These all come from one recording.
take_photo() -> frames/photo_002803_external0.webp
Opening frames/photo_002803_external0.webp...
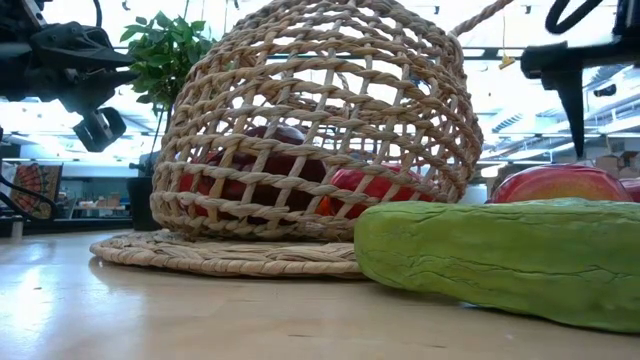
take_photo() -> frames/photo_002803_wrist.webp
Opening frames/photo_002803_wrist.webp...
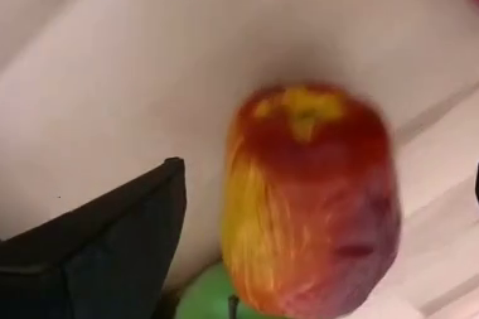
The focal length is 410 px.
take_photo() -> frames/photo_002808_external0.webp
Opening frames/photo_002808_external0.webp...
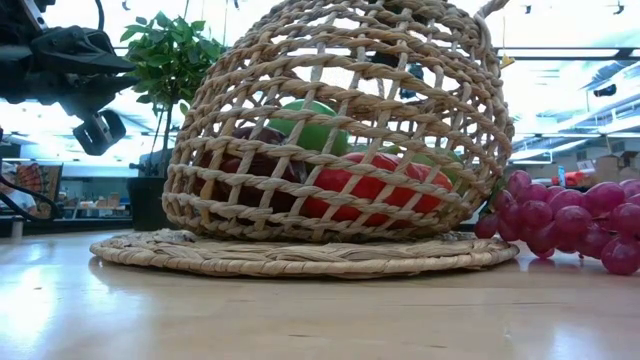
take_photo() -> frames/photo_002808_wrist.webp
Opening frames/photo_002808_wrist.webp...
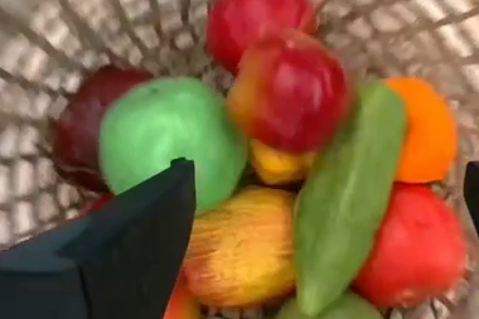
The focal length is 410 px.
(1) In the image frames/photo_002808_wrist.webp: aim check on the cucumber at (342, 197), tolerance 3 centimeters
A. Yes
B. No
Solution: B
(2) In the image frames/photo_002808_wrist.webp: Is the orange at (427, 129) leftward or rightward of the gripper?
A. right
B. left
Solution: A
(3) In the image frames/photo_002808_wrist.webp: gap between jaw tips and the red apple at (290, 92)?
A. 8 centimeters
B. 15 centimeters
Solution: A
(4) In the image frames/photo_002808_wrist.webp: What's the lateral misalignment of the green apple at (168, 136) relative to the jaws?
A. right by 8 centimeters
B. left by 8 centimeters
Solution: B
